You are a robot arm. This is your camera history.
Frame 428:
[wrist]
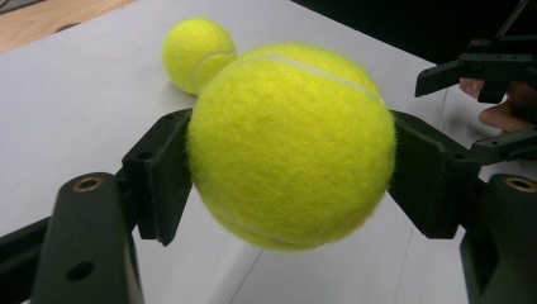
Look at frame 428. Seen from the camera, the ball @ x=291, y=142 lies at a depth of 7 cm.
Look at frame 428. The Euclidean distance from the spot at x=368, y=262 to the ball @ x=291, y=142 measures 16 cm.
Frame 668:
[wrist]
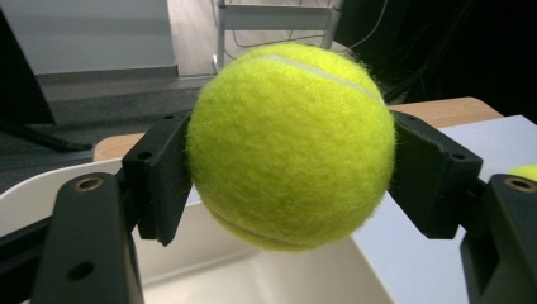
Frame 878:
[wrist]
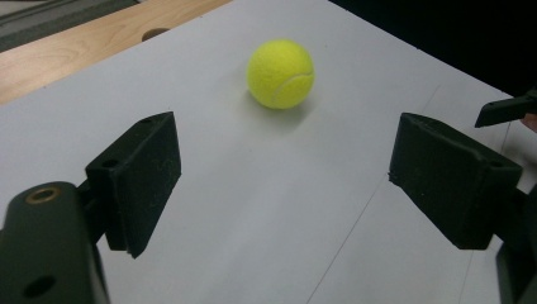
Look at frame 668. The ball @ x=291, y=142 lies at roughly 8 cm from the camera.
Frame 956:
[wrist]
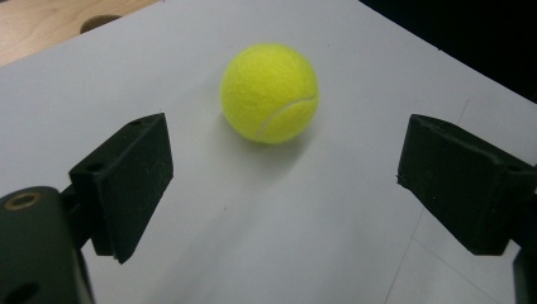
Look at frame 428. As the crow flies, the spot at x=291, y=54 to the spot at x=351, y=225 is 5 cm.
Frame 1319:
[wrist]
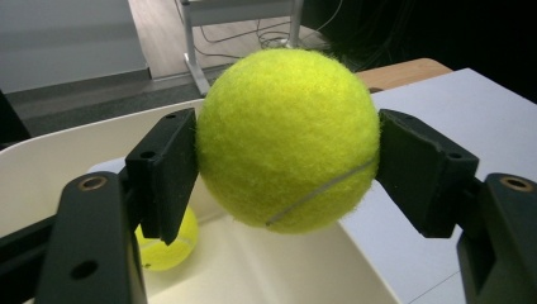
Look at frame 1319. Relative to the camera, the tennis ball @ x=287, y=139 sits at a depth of 9 cm.
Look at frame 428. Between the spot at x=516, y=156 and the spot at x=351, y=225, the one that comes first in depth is the spot at x=351, y=225.
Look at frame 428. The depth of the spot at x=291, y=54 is 8 cm.
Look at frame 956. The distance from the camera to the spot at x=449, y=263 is 19 cm.
